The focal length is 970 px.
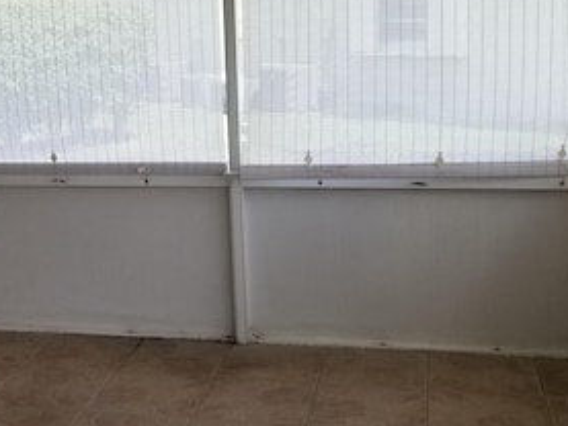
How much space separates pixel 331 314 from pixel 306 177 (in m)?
0.60

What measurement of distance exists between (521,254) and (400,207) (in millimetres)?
505

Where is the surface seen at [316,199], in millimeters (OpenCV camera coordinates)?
(132, -57, 4100)

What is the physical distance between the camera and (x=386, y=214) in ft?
13.3

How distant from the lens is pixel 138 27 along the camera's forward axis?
13.1 feet

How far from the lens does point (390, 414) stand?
353 cm

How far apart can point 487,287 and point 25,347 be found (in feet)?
6.48

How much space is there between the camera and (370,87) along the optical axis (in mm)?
3948

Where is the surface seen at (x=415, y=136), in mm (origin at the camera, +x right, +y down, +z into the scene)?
(519, -310, 3968)

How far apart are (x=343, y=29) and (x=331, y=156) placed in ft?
1.71

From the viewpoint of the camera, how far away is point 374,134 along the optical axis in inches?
157

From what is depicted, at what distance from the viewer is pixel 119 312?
4.34 m

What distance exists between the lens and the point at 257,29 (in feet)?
13.0

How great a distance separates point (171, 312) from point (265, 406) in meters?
0.86

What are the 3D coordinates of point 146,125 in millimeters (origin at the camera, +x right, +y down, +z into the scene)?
(-588, -373, 4110)

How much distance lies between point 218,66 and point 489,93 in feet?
3.55

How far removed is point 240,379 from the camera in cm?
385

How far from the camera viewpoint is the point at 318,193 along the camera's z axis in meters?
4.09
